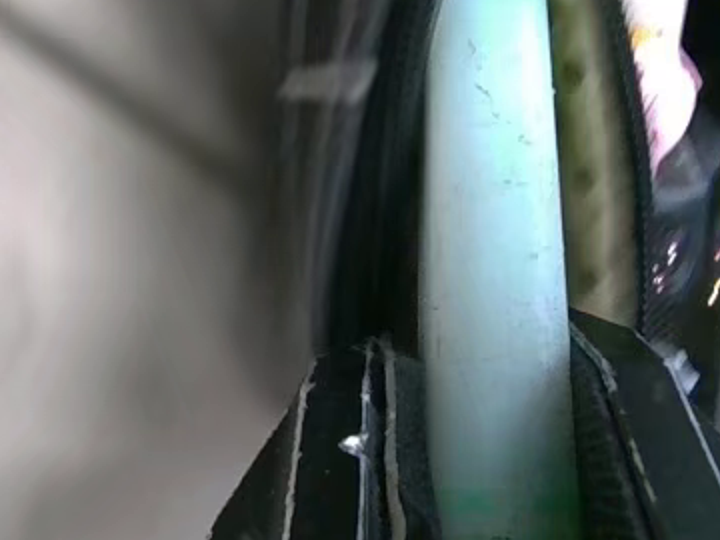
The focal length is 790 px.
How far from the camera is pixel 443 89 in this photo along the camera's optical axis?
3.50 inches

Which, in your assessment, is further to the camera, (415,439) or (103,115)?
(103,115)

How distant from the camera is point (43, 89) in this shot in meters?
0.133

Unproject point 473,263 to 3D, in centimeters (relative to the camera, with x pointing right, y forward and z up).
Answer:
(1.2, 8.3, 0.1)

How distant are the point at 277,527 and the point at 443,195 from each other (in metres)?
0.040

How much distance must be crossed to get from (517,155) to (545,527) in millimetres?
39

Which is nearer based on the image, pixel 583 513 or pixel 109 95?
pixel 583 513

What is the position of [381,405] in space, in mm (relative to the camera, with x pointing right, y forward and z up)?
(2, 76, -13)

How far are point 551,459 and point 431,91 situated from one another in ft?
0.140

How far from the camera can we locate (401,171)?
0.091 metres

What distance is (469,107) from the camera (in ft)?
0.288

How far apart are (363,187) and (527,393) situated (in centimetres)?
3.0

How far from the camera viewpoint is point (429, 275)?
0.283 feet

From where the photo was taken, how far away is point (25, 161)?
0.129 m

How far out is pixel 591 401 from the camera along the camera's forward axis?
0.075 metres

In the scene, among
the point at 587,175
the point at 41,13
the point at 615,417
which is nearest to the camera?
the point at 615,417

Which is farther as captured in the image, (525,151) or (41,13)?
(41,13)

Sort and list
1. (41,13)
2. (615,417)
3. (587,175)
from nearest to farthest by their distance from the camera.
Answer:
(615,417)
(587,175)
(41,13)

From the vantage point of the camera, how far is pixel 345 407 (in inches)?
2.94

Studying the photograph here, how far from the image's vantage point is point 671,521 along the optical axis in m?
0.061

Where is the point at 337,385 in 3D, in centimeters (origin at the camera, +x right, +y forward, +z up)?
(-0.2, 7.8, -1.1)
